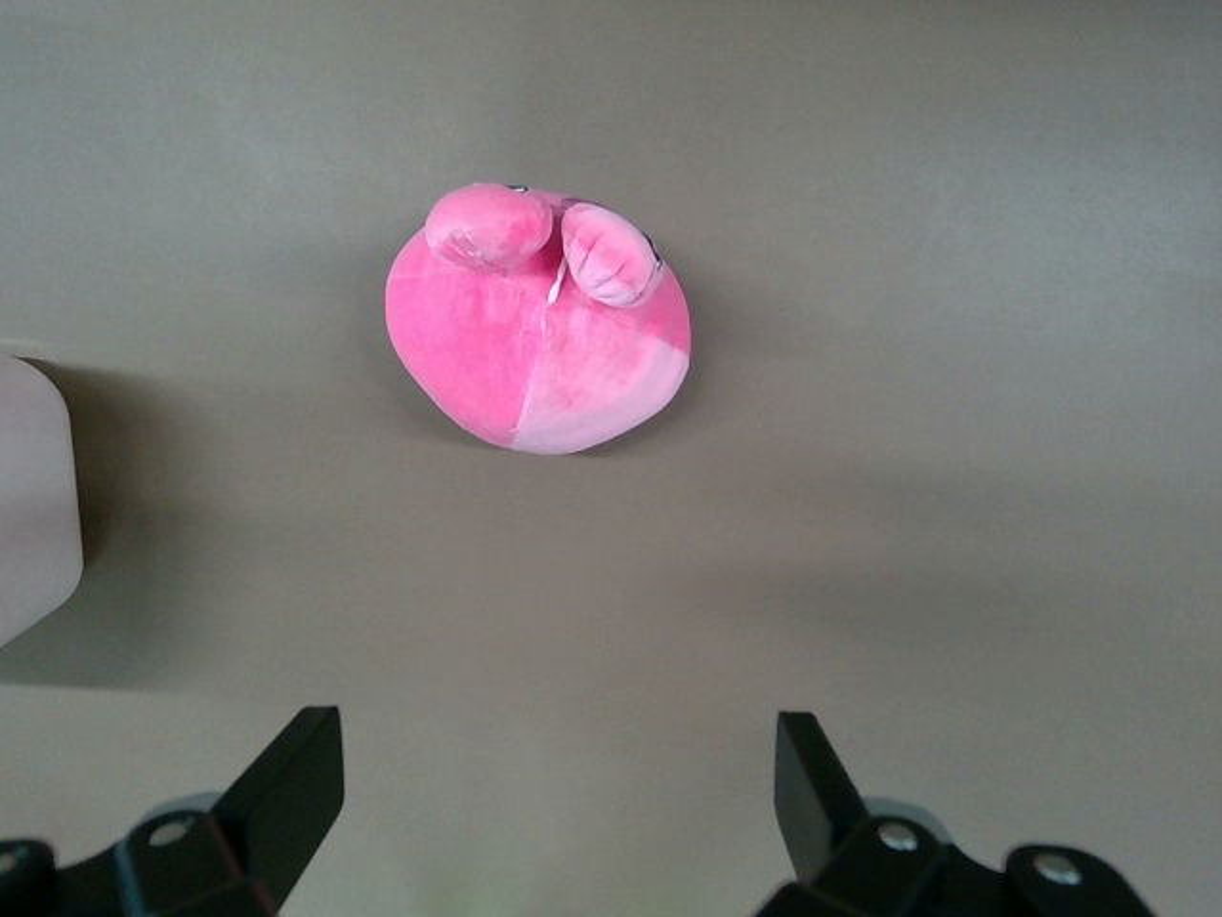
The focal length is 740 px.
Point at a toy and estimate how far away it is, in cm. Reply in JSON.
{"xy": [541, 319], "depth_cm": 37.9}
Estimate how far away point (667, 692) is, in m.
0.585
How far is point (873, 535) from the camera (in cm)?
55.5
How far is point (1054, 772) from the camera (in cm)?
59.9
